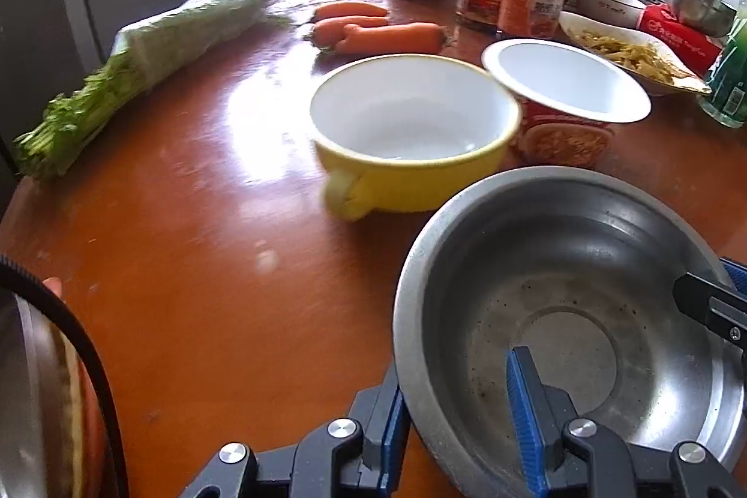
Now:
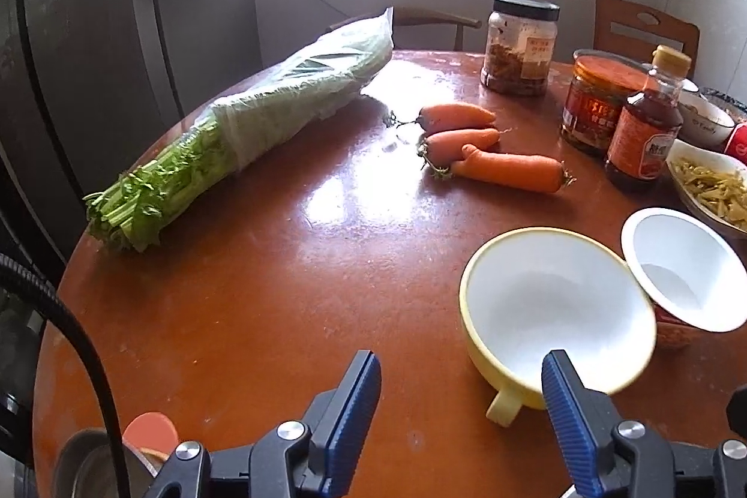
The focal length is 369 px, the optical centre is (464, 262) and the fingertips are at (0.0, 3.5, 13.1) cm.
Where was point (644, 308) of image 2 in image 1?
[508, 102]
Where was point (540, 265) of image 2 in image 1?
[401, 91]
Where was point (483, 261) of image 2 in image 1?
[333, 85]
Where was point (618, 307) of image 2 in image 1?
[483, 109]
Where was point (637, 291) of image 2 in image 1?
[500, 91]
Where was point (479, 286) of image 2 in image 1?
[328, 106]
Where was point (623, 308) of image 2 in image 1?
[487, 108]
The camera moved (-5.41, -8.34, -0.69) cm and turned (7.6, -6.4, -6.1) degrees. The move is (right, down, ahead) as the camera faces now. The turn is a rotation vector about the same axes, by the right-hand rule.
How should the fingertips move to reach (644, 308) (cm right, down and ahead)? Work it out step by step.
Same point in image 1: (508, 102)
Lens distortion: too large to triangulate
Depth: about 19.7 cm
Right of the camera: about 10.5 cm
Down from the camera: about 2.7 cm
From the fingertips = (right, down, depth) - fingertips = (10.5, 2.7, 19.7) - (0.0, 3.5, 13.1) = (10.5, -0.8, 6.6) cm
Between the fingers? no
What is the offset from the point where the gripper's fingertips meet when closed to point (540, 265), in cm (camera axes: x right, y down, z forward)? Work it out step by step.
Same point in image 1: (401, 91)
Lens distortion: too large to triangulate
Depth: about 23.2 cm
Right of the camera = (x - centre x) * depth / focal length = (540 - 464) * 23.2 / 369 = 4.8 cm
Down from the camera = (y - centre y) * depth / focal length = (265 - 262) * 23.2 / 369 = 0.2 cm
From the fingertips = (right, down, depth) - fingertips = (4.8, 0.2, 23.2) - (0.0, 3.5, 13.1) = (4.8, -3.3, 10.1) cm
Between the fingers? no
